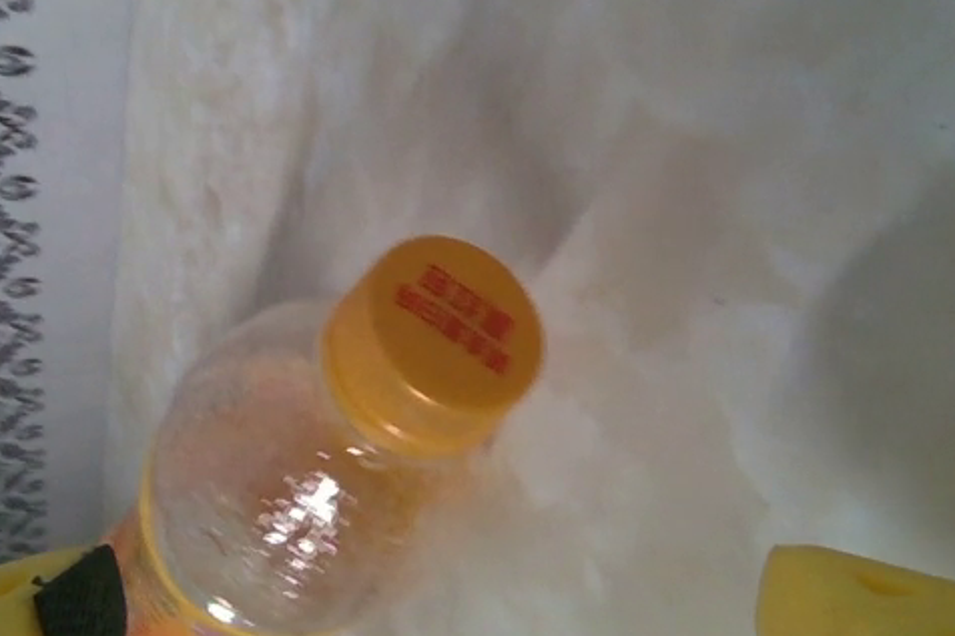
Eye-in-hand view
1. Scanning this photo from top to bottom, which of the bottle at pixel [307, 440] or the orange cap at pixel [432, 344] do you reach last?
the bottle
2. Say the bottle at pixel [307, 440] is blown leftward. Does it drift toward the middle or the edge of the image?
the edge
3. Would taping a card over the left half of the image leave the bottle at pixel [307, 440] mostly uncovered?
no
4. If you swept your eyes up from the bottom edge of the picture, which of the orange cap at pixel [432, 344] or the bottle at pixel [307, 440] would you come to first?
the bottle
